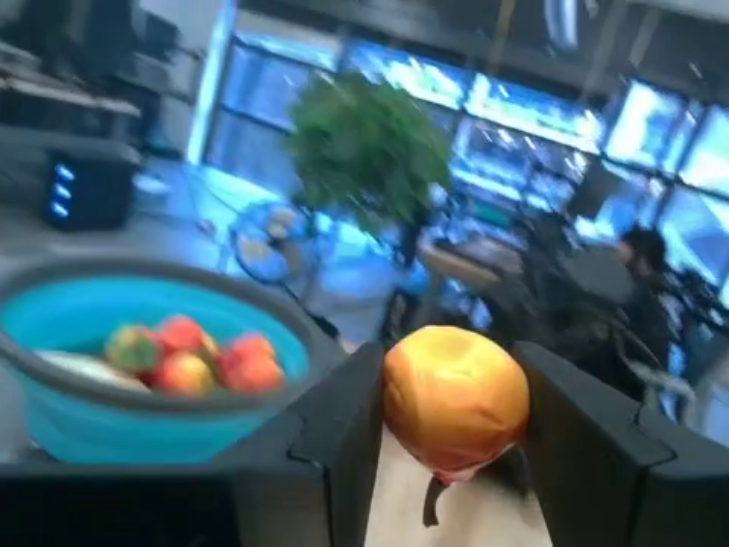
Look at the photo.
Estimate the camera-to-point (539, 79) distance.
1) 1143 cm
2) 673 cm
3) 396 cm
3
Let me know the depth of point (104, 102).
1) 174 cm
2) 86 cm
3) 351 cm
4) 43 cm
3
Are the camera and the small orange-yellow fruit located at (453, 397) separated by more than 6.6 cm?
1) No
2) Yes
2
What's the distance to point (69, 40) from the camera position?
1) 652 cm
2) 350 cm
2
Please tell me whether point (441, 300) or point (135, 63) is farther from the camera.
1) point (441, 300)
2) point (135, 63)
2
